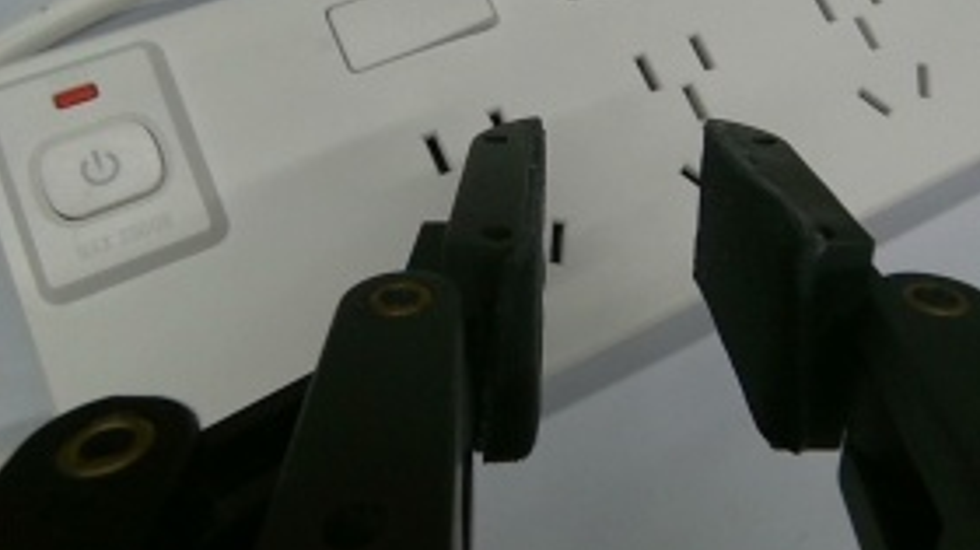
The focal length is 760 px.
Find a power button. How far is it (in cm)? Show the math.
Pixel: (99, 169)
Endpoints: (86, 129), (114, 205)
Apparent size = sqrt((114 - 86)^2 + (205 - 129)^2) = 81 px
Physical size: about 1.4 cm
Distance from the camera = focal length * physical size / apparent size = 760 * 1.4 / 81 = 13.1 cm
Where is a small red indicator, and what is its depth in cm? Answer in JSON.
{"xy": [78, 96], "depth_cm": 12.5}
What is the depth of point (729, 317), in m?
0.096
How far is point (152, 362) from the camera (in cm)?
11.9
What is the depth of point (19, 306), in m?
0.139
